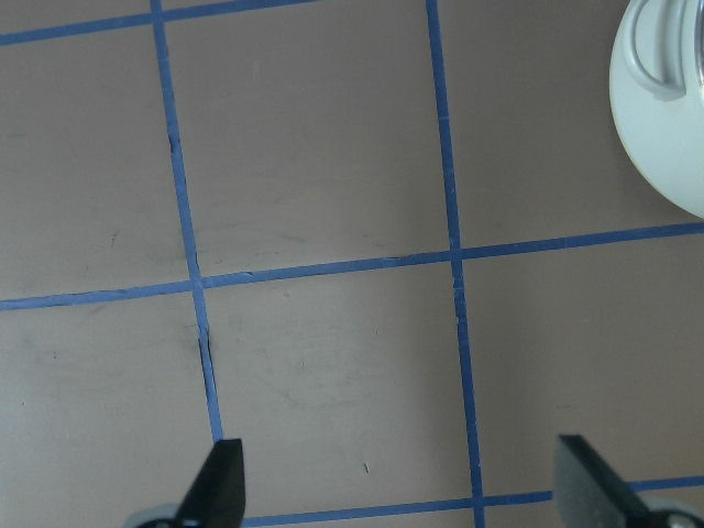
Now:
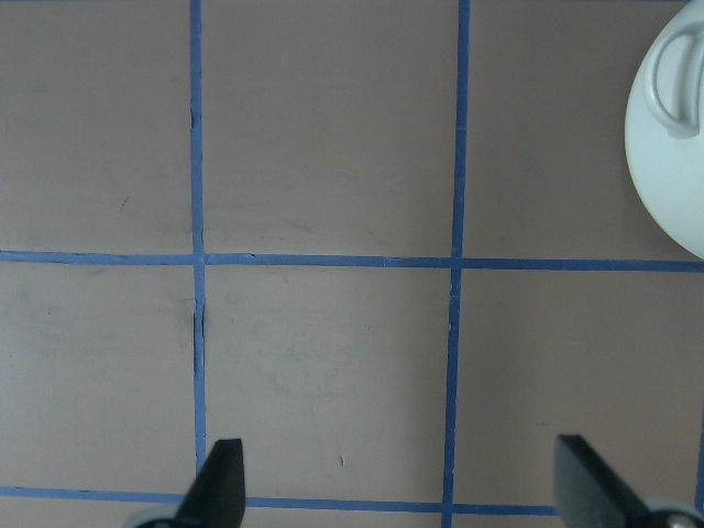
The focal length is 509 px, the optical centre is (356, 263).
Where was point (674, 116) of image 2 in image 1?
[659, 79]
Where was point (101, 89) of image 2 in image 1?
[76, 126]
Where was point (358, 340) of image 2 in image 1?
[366, 345]
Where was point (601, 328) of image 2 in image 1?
[611, 302]
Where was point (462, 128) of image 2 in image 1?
[444, 117]
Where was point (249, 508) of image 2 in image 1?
[279, 526]
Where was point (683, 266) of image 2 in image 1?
[686, 229]
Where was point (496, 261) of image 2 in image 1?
[496, 248]
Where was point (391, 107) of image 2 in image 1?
[369, 106]
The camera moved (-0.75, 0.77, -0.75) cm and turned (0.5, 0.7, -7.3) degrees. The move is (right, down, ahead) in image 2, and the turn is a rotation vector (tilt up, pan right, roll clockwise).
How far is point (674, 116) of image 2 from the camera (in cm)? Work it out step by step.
Match in image 1: (659, 79)
Lens distortion: small
Without the rotation = (659, 79) rotated by (-0.5, -0.7, 7.3) degrees = (670, 124)
Shift in y = 124 - 116 = 8 px, too small to triangulate
Depth: about 34.1 cm
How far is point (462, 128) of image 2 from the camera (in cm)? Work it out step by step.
Match in image 1: (444, 117)
Lens distortion: small
Without the rotation = (444, 117) rotated by (-0.5, -0.7, 7.3) degrees = (455, 134)
Shift in x = 455 - 462 = -7 px, too small to triangulate
Depth: about 45.6 cm
